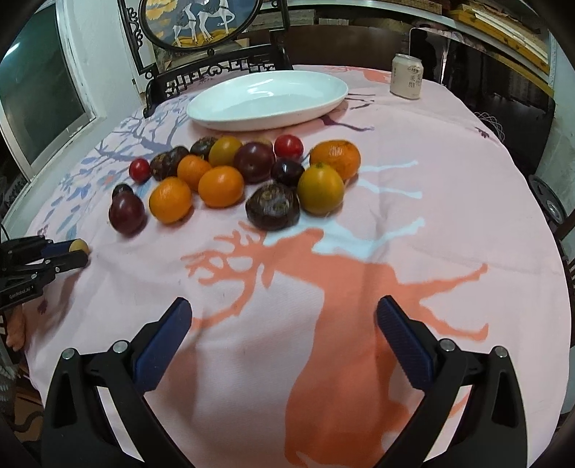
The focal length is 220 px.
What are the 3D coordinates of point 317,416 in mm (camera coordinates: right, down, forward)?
(16, 95, 87)

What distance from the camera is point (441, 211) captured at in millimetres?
160

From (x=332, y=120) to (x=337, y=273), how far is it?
8.78 inches

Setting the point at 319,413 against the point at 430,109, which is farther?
the point at 430,109

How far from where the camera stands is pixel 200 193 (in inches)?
7.04

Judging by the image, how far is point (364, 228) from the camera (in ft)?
0.527

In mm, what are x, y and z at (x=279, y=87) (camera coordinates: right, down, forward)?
(-15, -281, 363)

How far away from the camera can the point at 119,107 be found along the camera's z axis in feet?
3.059

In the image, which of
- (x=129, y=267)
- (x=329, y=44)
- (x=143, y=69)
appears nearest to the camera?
(x=129, y=267)

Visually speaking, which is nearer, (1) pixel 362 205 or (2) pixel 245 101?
(1) pixel 362 205

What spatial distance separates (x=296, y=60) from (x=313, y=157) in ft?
3.763

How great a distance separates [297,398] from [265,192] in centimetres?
13.9

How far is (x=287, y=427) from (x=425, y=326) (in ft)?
0.282

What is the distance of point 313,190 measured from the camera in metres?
0.157

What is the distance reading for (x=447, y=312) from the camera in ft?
0.368

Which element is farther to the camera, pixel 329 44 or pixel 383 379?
pixel 329 44

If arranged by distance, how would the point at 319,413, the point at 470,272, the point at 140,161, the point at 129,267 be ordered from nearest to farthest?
the point at 319,413 < the point at 470,272 < the point at 129,267 < the point at 140,161

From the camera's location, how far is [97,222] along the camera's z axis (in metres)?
0.202

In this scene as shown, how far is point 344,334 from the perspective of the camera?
11.5cm

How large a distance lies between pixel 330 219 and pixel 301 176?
3.9 cm

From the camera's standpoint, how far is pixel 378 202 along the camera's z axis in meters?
0.174

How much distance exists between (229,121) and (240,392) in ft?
0.837

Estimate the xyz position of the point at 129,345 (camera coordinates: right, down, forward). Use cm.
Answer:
(-5.9, 4.2, 6.1)
